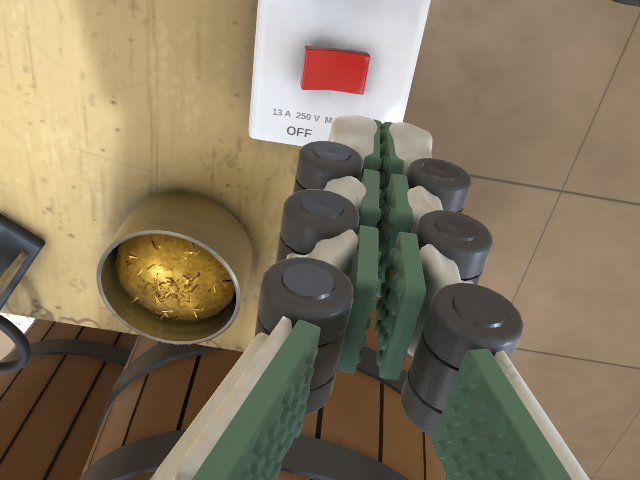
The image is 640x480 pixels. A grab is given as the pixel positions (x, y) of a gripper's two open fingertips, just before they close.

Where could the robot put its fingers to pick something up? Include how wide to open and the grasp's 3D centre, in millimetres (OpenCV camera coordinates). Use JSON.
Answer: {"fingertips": [[97, 218], [267, 290]], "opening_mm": 86, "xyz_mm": [-64, 8, 280]}

